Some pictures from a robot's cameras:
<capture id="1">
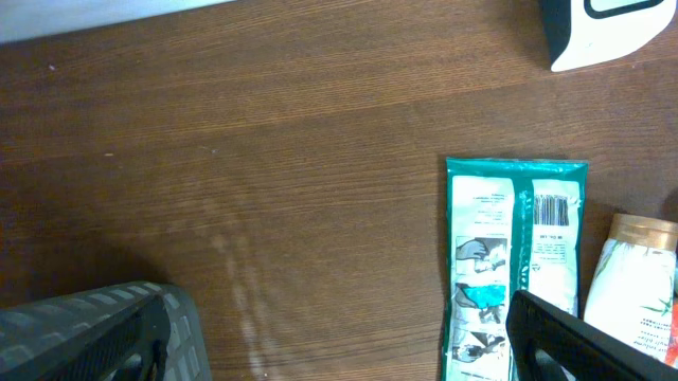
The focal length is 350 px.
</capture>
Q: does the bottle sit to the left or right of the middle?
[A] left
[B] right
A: [B] right
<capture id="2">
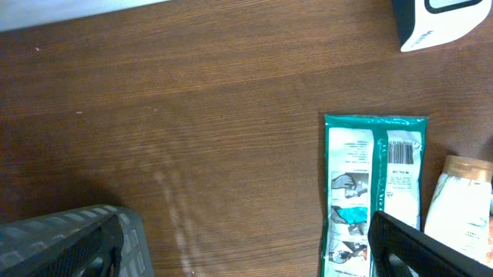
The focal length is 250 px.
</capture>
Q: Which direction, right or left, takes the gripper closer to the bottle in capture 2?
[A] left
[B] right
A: [B] right
